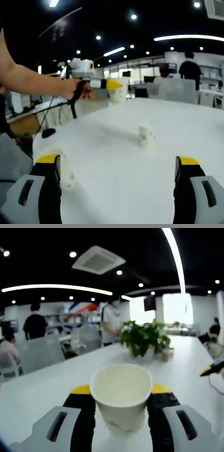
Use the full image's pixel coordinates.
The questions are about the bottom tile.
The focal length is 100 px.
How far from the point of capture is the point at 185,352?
74.1 centimetres

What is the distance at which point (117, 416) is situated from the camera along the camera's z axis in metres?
0.073

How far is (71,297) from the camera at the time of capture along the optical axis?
15.720 ft

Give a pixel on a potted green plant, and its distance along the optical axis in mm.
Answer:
[145, 338], 596 mm

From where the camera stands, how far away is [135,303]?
590.0 cm

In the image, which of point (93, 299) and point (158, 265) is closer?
point (158, 265)

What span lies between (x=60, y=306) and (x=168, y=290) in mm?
5870

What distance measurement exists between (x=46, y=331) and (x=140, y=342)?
4706 mm

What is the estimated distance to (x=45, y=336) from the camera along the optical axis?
788 millimetres

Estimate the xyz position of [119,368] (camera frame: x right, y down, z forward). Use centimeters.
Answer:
(0.9, 3.4, 11.4)

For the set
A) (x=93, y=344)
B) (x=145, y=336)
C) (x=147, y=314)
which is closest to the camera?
(x=145, y=336)

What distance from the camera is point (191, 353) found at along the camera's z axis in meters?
0.695

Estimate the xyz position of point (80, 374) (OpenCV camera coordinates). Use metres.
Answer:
(-0.201, 0.220, 0.589)

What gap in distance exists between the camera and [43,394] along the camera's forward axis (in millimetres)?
368

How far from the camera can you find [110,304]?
1.441 meters

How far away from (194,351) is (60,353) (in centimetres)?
132.1

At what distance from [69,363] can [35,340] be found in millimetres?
397

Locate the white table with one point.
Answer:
[33, 391]

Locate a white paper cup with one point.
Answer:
(121,400)
